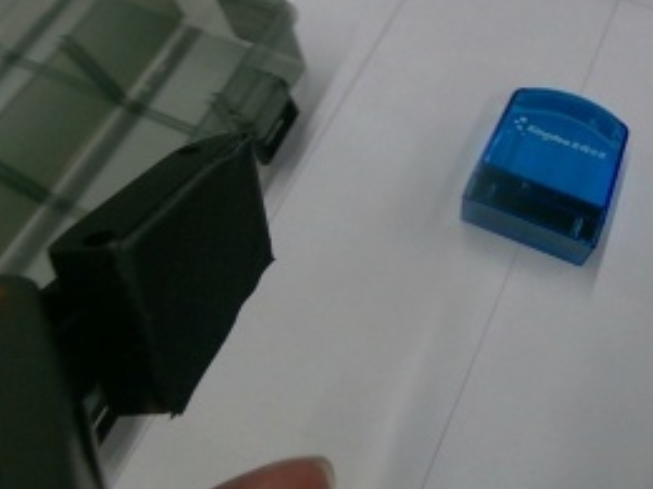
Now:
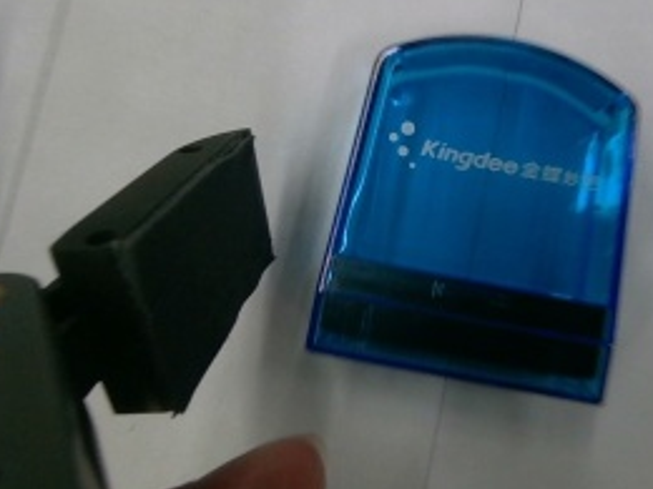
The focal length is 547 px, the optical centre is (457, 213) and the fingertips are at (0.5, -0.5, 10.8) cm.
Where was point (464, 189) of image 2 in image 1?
[545, 148]
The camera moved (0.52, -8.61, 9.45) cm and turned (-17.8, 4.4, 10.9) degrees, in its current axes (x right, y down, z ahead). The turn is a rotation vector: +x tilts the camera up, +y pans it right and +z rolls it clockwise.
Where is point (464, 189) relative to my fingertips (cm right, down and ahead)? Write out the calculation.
Match in image 1: (545, 148)
Lens distortion: small
Without the rotation = (545, 148) rotated by (17.8, -4.4, -10.9) degrees = (476, -48)
Disparity in y = -48 - 189 = -237 px
Pixels from centre = -48 - 213 = -261 px
Depth = (focal length * move down - pixels from centre * move ahead) / disparity = (547 * (-8.61) - (-261) * 9.45) / (-237) = (-4709.67 - (-2466.45)) / (-237) = -2243.22 / (-237) = 9.5 cm
Right of the camera = (x - centre x) * depth / focal length = (464 - 457) * 9.5 / 547 = 0.1 cm
Down from the camera = (y - centre y) * depth / focal length = (189 - 213) * 9.5 / 547 = -0.4 cm
Offset = (right, down, depth) - fingertips = (0.1, -0.4, 9.5) - (0.5, -0.5, 10.8) = (-0.4, 0.1, -1.3) cm
Would closing now pinch that exact spot? yes
